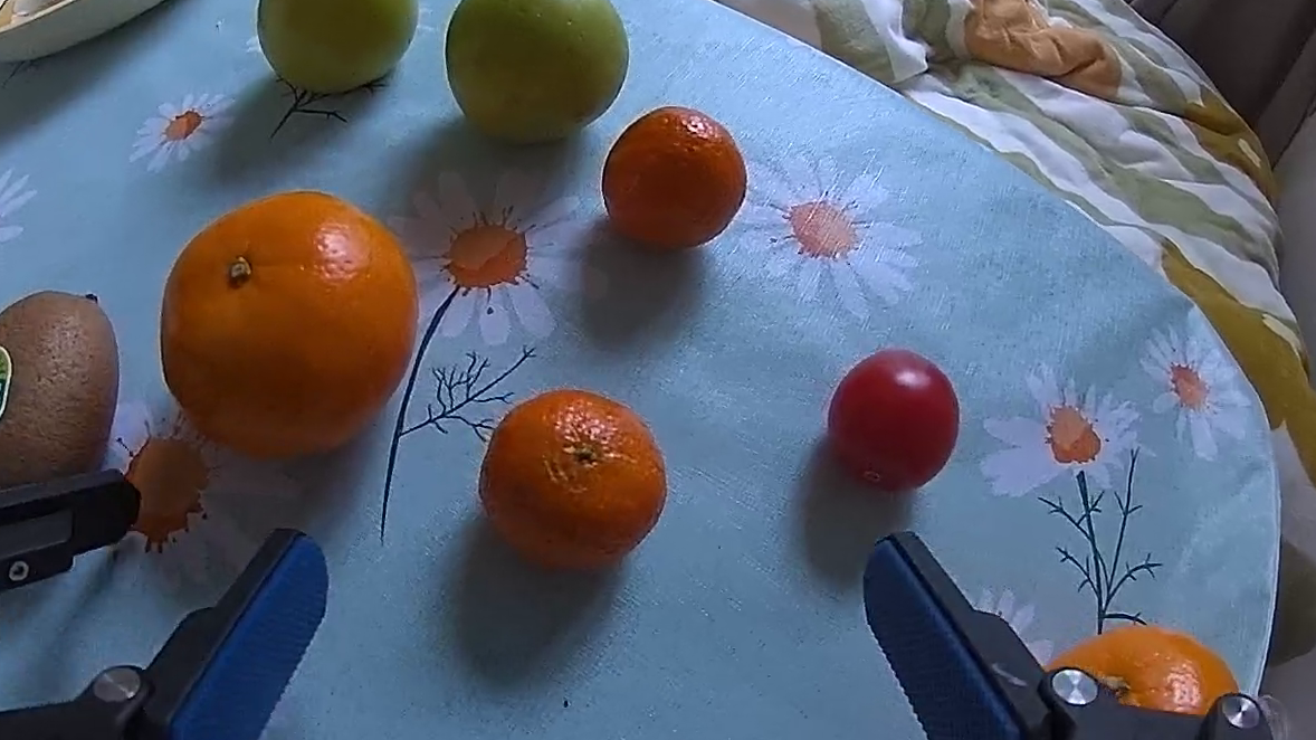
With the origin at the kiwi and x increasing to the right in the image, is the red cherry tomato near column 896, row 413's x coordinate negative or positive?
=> positive
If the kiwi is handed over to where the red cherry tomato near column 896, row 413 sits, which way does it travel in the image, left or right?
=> right
